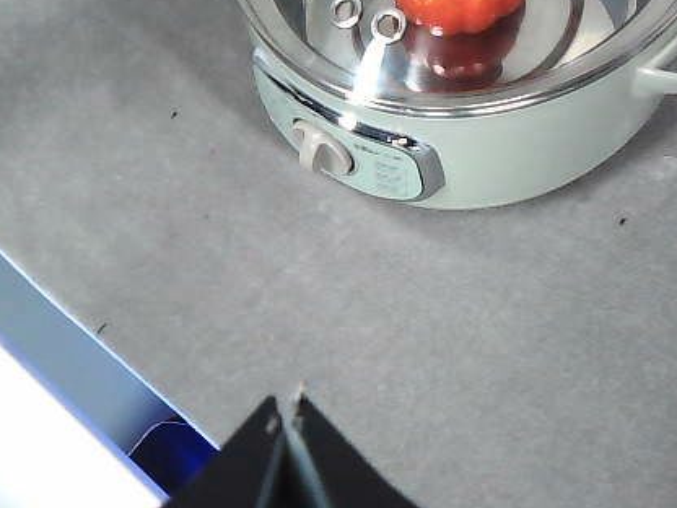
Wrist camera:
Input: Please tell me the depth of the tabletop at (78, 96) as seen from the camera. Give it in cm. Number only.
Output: 53.6
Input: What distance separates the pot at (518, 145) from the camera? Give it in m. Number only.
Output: 0.364
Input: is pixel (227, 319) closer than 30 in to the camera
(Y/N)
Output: Y
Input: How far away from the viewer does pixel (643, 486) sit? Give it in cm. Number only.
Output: 39.9
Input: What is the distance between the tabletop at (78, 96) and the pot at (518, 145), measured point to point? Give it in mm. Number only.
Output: 334
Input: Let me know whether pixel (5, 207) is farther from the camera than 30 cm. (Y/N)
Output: Y
